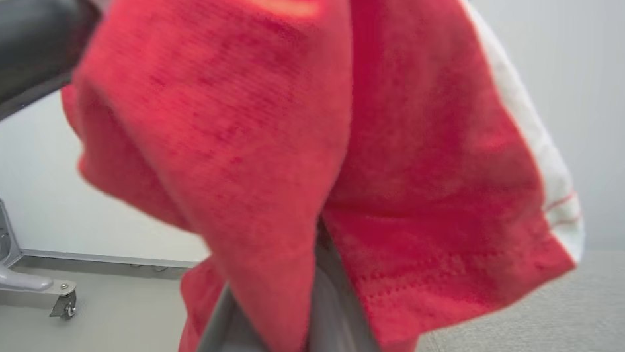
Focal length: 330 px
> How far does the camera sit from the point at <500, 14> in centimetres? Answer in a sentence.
The estimated depth of the point at <500, 14> from the camera is 61.5 centimetres.
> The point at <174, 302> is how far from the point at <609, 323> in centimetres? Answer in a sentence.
A straight line from the point at <609, 323> to the point at <174, 302> would be 84.2 centimetres long.
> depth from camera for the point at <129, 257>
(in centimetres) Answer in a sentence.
The image puts the point at <129, 257> at a depth of 83.0 centimetres.
